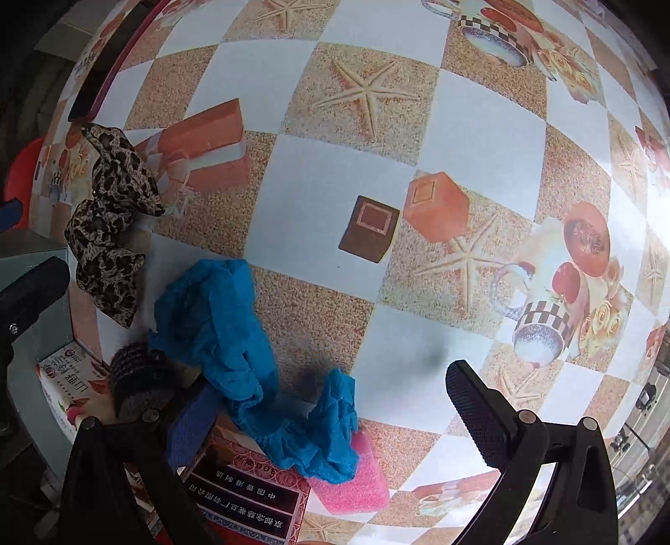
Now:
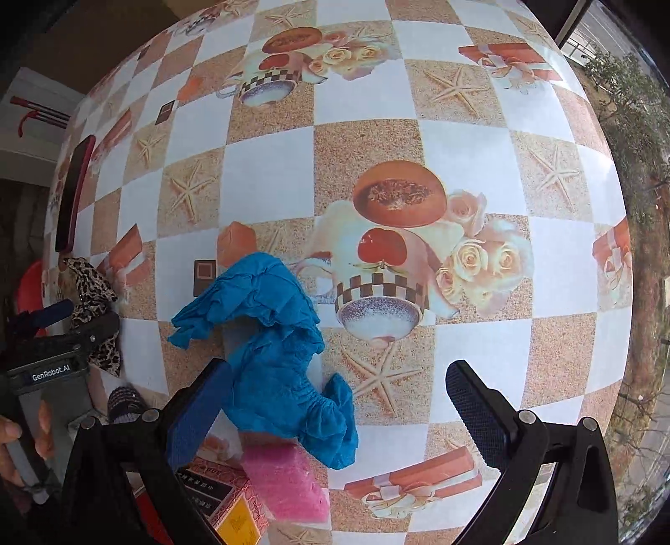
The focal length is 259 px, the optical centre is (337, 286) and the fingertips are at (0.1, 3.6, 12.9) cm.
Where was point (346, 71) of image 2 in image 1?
[570, 86]
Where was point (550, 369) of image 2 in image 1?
[593, 414]
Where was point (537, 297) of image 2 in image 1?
[613, 359]
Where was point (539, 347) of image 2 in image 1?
[597, 396]
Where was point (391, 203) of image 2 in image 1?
[584, 245]
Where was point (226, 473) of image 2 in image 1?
[284, 473]
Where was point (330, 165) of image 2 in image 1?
[555, 176]
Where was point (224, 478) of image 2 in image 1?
[284, 481]
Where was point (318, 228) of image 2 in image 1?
[534, 237]
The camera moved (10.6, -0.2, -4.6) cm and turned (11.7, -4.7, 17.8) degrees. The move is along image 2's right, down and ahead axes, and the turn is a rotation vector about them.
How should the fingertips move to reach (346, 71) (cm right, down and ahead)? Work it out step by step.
Same point in image 1: (570, 86)
Lens distortion: too large to triangulate
Estimated depth: about 13.6 cm
Right of the camera: about 0.6 cm
Down from the camera: about -15.2 cm
From the fingertips = (right, down, depth) - fingertips = (0.6, -15.2, 13.6) - (0.1, 3.6, 12.9) = (0.5, -18.8, 0.7) cm
Would the fingertips close on that exact spot? no
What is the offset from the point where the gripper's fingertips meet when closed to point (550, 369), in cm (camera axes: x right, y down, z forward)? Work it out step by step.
Same point in image 1: (593, 414)
Lens distortion: too large to triangulate
Estimated depth: about 12.2 cm
Right of the camera: about 14.2 cm
Down from the camera: about 5.5 cm
From the fingertips = (right, down, depth) - fingertips = (14.2, 5.5, 12.2) - (0.1, 3.6, 12.9) = (14.1, 1.9, -0.7) cm
Would the fingertips close on that exact spot? no
